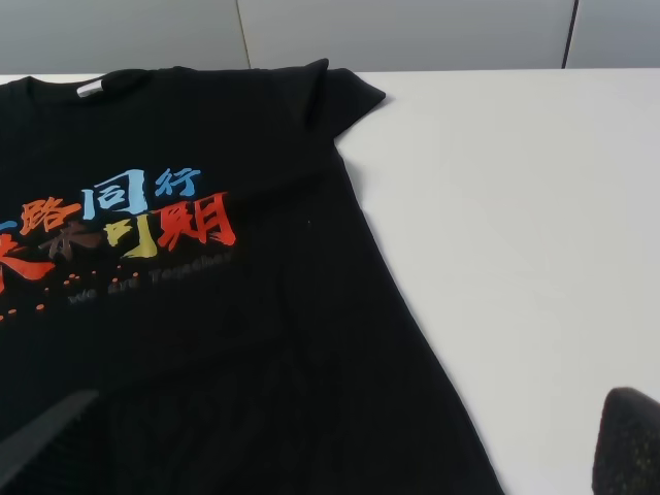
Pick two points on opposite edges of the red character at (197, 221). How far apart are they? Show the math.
Real span ≈ 5.5 cm
Edge pixels: (161, 225), (227, 218)
Apparent span = sqrt((227 - 161)^2 + (225 - 218)^2) = 66 px
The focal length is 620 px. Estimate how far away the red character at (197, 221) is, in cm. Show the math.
Distance from the camera = focal length * real span / apparent span = 620 * 5.5 / 66 = 51.7 cm
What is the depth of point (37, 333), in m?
0.456
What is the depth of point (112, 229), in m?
0.522
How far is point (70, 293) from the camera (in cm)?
48.0
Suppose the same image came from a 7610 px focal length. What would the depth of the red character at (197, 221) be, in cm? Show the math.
Distance from the camera = focal length * real span / apparent span = 7610 * 5.5 / 66 = 634.2 cm
